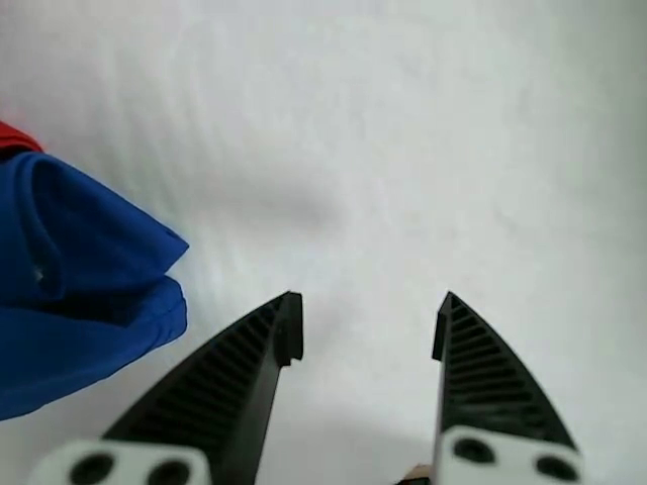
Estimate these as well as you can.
Guess how far point column 302, row 442 is from the lens. Roughly is fine.
Approx. 20 cm.

How much further away from here is point column 220, row 104 than point column 505, row 414? Roughly is fine.
Approx. 6 cm.

Please report the distance between the lens and the blue shirt seen at column 71, row 293. Roughly is fine.
Approx. 15 cm.

What's the distance to point column 529, row 181 from the camera position? Roughly is fine.
Approx. 15 cm.

Compute the depth of point column 96, row 82 in camera coordinates. Roughly is fine.
Approx. 14 cm.

How far off is point column 490, row 457 from whoever took this picture? Roughly is fine.
Approx. 7 cm.

